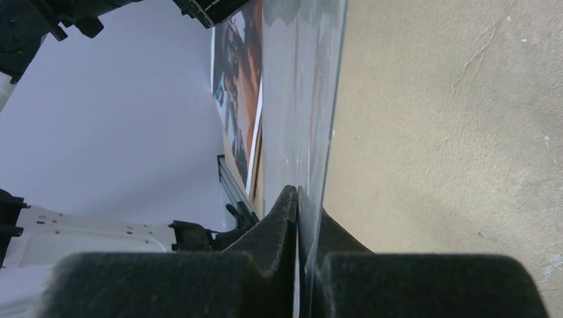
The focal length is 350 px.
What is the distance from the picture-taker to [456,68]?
167mm

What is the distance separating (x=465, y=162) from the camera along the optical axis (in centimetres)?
17.1

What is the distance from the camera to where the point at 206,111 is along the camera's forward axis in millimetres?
784

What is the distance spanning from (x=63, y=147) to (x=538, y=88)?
2.567 feet

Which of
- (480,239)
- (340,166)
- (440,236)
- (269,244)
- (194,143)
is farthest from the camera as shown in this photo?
(194,143)

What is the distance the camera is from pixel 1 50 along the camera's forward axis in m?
0.31

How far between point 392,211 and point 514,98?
0.12 metres

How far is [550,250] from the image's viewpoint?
0.14m

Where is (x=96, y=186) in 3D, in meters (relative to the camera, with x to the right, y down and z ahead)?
(-0.394, 0.059, 0.756)

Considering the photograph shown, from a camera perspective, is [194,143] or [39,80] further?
[194,143]

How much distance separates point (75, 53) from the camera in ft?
2.13

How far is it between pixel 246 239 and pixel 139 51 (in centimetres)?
69.6

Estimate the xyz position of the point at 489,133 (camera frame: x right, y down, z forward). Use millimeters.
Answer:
(98, -12, 155)

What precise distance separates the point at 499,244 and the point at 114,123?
725 millimetres

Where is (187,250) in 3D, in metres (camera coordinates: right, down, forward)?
(-0.143, 0.140, 0.535)

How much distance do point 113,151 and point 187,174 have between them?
0.16m

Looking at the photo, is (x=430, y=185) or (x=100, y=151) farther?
(x=100, y=151)

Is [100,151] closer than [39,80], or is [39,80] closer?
[39,80]

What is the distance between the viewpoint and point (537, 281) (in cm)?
14.4

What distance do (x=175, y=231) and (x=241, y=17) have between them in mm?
336

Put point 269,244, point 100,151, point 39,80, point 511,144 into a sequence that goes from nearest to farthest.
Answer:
point 269,244, point 511,144, point 39,80, point 100,151

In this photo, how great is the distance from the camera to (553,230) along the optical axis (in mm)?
134

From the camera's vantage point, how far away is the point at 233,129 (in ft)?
2.10
